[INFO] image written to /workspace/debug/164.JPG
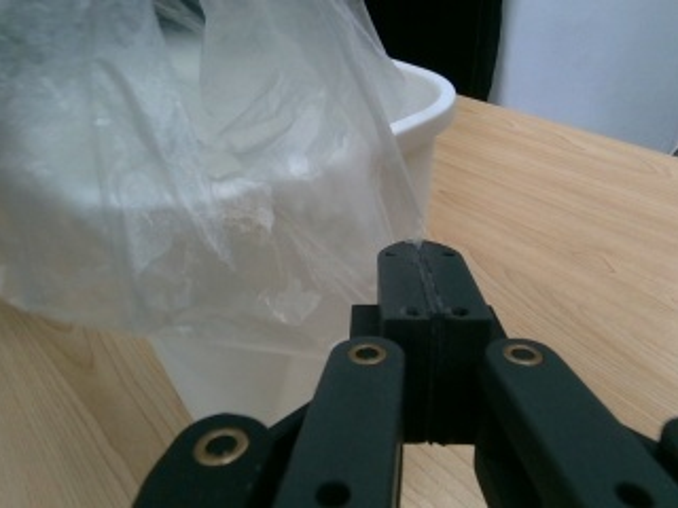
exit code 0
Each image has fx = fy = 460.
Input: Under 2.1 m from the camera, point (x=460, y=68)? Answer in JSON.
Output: {"value": true}
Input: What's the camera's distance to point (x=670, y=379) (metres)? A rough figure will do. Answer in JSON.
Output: {"value_m": 0.23}
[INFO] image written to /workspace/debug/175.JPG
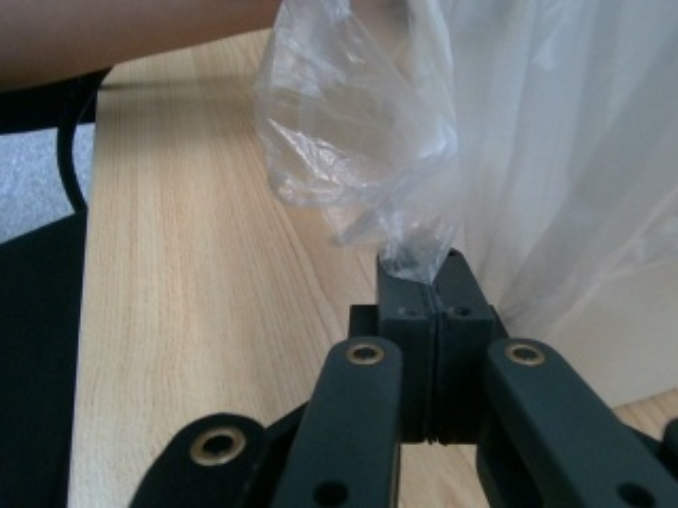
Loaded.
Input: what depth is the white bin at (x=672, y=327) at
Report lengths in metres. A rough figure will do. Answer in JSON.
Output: {"value_m": 0.10}
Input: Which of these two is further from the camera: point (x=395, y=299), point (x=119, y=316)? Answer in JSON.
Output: {"value": "point (x=119, y=316)"}
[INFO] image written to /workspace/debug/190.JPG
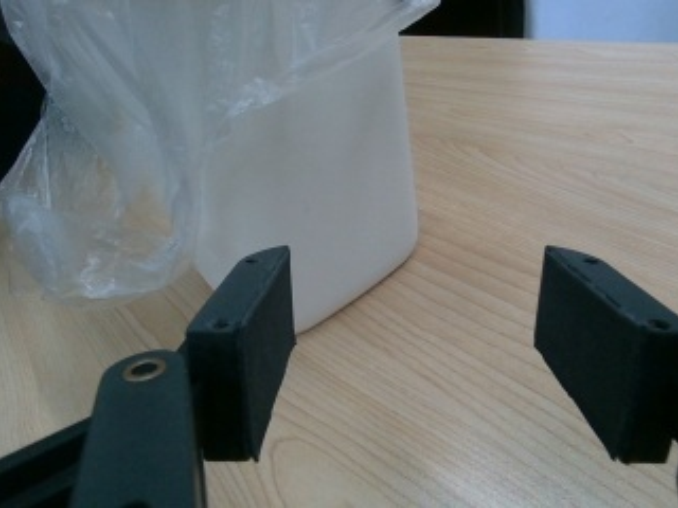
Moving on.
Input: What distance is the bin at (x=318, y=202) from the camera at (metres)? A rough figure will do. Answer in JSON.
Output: {"value_m": 0.19}
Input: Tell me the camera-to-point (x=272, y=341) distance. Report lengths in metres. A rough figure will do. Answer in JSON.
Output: {"value_m": 0.09}
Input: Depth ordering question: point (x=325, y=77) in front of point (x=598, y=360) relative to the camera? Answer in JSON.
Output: {"value": false}
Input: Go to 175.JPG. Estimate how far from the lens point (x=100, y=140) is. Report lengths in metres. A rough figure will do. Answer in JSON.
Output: {"value_m": 0.27}
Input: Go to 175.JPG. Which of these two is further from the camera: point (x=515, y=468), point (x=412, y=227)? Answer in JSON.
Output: {"value": "point (x=412, y=227)"}
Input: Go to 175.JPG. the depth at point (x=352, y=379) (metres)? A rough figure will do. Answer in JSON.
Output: {"value_m": 0.07}
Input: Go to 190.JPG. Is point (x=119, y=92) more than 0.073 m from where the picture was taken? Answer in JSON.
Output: {"value": true}
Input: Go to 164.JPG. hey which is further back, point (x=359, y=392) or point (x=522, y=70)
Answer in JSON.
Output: {"value": "point (x=522, y=70)"}
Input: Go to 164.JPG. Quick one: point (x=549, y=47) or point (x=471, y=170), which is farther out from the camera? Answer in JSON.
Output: {"value": "point (x=549, y=47)"}
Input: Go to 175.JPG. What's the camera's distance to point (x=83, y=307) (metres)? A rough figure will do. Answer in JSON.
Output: {"value_m": 0.18}
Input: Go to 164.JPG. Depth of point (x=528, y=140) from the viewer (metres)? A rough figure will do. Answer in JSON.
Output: {"value_m": 0.47}
